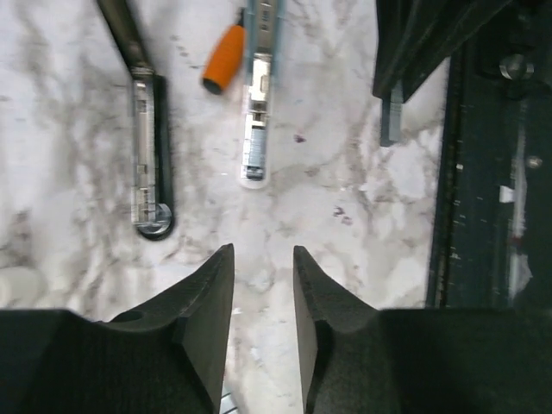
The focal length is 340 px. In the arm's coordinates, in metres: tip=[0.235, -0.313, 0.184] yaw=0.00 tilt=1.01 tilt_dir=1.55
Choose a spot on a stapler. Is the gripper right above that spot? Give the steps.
Stapler: pixel (152, 202)
Where the gripper would land: (263, 254)
Offset right in the image: about -0.095 m
Offset up in the image: about 0.044 m
Image right, in the arm's axes = (cos(yaw), sin(yaw)) = (cos(0.00), sin(0.00)) = (1.000, 0.000)
Image up, in the arm's axes = (-sin(yaw), cos(yaw)) = (0.000, 1.000)
Move = offset right * image right + offset up * image up = -0.095 * (1.000, 0.000) + 0.044 * (0.000, 1.000) = (-0.095, 0.044) m
New position = tip + move = (0.235, -0.313) + (-0.095, 0.044) = (0.140, -0.269) m
Length of the move = sqrt((-0.095)^2 + 0.044^2) = 0.105 m
Lined up (within 0.02 m)? 0.105 >= 0.02, so no
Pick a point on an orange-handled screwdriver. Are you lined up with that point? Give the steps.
Orange-handled screwdriver: pixel (225, 60)
Where the gripper would land: (263, 254)
Offset right in the image: about -0.035 m
Offset up in the image: about 0.171 m
Image right, in the arm's axes = (cos(yaw), sin(yaw)) = (cos(0.00), sin(0.00)) = (1.000, 0.000)
Image up, in the arm's axes = (-sin(yaw), cos(yaw)) = (0.000, 1.000)
Move = offset right * image right + offset up * image up = -0.035 * (1.000, 0.000) + 0.171 * (0.000, 1.000) = (-0.035, 0.171) m
New position = tip + move = (0.235, -0.313) + (-0.035, 0.171) = (0.200, -0.142) m
Length of the move = sqrt((-0.035)^2 + 0.171^2) = 0.175 m
Lined up (within 0.02 m)? 0.175 >= 0.02, so no
